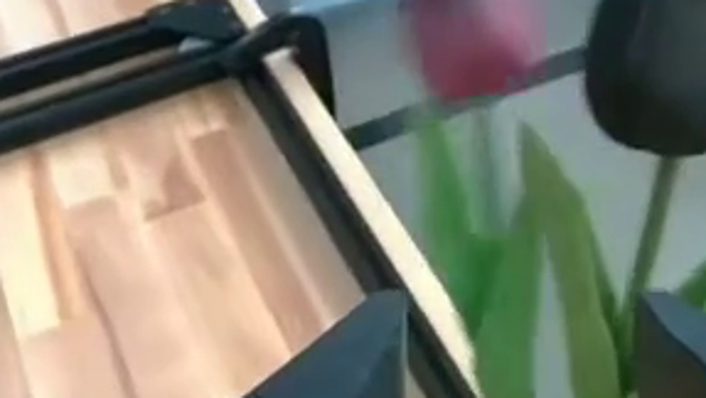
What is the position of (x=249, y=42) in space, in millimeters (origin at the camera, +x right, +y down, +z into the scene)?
(-71, -111, 581)

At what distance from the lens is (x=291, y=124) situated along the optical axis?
55.5 cm

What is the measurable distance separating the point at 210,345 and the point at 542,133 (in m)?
1.306

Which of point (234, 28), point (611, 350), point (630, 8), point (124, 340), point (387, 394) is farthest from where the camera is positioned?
point (234, 28)

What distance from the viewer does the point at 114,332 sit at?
477mm

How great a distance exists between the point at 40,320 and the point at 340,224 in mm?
180

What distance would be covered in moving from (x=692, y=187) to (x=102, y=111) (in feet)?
4.261

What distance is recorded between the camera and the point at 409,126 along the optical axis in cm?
172.8

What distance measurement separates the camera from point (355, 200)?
1.657ft

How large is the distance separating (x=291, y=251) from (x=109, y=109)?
0.598ft

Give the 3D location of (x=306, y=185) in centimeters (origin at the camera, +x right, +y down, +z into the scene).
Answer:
(-2.8, -0.9, 52.9)

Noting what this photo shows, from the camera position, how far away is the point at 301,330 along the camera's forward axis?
0.466m

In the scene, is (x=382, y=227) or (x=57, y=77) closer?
(x=382, y=227)

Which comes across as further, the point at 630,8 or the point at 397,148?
the point at 397,148

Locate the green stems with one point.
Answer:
(527,327)

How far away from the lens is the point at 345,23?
1.967m

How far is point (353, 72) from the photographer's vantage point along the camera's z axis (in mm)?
1850

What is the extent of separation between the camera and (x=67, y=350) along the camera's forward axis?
472 mm
